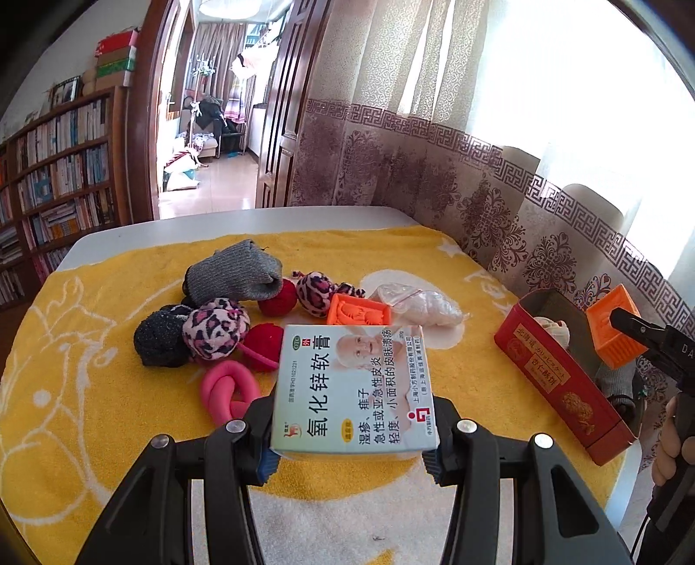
Say which is more distant from the camera: the red container located at (560, 383) or the point at (357, 493).
=> The red container located at (560, 383)
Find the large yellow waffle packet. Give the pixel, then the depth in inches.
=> This image doesn't seem to have a large yellow waffle packet in it.
depth from camera for the plastic bag
Report lengths in inches.
=> About 11.5 inches
